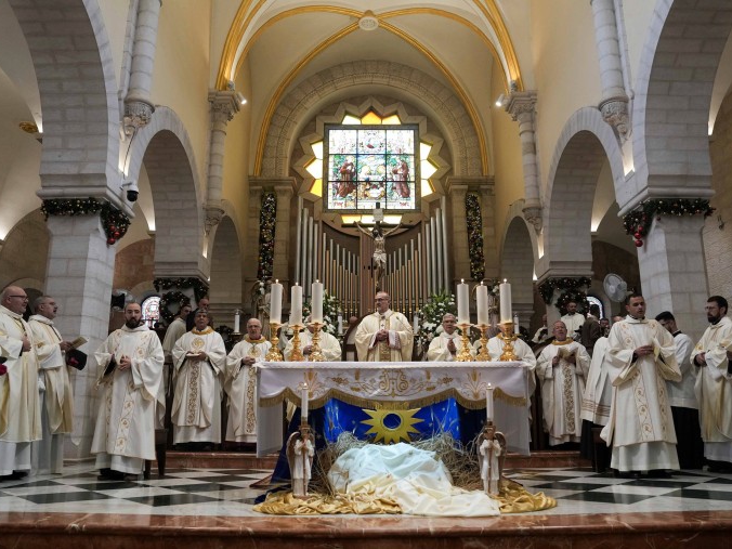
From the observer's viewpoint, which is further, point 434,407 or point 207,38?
point 207,38

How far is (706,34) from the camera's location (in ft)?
25.6

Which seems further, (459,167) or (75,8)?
(459,167)

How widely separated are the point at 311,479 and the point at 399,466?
73cm

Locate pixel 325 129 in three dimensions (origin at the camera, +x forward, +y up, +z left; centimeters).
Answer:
(1813, 389, 109)

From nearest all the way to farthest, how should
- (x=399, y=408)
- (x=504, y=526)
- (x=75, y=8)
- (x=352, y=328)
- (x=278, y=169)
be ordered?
(x=504, y=526) → (x=399, y=408) → (x=75, y=8) → (x=352, y=328) → (x=278, y=169)

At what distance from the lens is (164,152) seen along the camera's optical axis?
11.5 meters

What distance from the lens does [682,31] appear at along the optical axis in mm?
7805

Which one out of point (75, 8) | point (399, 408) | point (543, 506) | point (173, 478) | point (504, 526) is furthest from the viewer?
point (75, 8)

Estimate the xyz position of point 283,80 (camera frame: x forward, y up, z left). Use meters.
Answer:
(17.00, 4.87, 2.08)

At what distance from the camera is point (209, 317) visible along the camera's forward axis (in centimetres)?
892

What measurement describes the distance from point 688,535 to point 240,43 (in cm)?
1260

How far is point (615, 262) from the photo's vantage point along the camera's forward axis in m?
17.8

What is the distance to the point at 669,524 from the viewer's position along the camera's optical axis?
3.38 m

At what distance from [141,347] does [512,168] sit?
1058 centimetres

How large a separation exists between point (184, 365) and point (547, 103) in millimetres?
7970

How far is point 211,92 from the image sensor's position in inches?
516

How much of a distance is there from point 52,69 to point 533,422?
7571 mm

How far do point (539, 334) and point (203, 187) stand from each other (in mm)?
6765

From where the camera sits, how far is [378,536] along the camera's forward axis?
11.0ft

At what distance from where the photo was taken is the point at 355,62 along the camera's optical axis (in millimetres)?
17977

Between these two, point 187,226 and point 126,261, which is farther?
point 126,261

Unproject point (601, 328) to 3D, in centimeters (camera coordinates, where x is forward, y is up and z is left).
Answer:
(967, -78, -340)
